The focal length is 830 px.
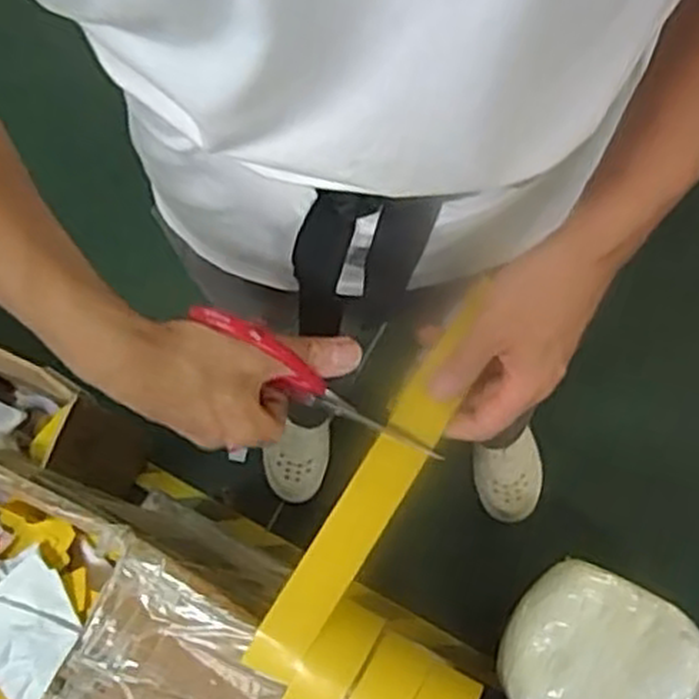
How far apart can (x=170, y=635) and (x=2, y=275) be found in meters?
0.248

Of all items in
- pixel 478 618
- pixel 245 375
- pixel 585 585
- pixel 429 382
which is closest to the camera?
pixel 245 375

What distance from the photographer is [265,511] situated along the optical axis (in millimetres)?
1388

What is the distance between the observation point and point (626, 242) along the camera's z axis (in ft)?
1.602

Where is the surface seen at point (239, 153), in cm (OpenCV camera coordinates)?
(-5.3, -9.1, 41.8)

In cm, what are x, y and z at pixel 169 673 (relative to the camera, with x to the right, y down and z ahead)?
(-11.8, 21.4, 52.2)

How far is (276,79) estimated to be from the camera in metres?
0.343

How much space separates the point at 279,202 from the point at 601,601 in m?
0.865

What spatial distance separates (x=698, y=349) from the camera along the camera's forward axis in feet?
5.256

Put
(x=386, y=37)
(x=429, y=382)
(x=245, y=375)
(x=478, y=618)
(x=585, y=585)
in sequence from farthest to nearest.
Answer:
1. (x=478, y=618)
2. (x=585, y=585)
3. (x=429, y=382)
4. (x=245, y=375)
5. (x=386, y=37)

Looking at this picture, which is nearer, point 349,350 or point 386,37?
point 386,37

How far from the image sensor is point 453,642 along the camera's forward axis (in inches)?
50.21

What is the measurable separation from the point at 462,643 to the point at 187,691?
0.846 meters

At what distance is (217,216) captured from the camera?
56.6 centimetres

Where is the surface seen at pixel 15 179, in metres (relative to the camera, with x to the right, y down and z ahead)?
(-0.172, -0.084, 0.448)

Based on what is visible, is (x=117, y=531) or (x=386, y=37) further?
(x=117, y=531)

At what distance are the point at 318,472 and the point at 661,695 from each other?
61.3cm

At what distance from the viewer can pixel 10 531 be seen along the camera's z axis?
68.0cm

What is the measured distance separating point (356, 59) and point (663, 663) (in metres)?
1.038

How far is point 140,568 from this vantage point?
0.535 metres

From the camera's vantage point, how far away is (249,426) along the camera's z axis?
1.687 feet

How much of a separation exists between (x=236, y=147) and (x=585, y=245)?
8.02 inches

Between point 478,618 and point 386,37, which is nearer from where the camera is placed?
point 386,37
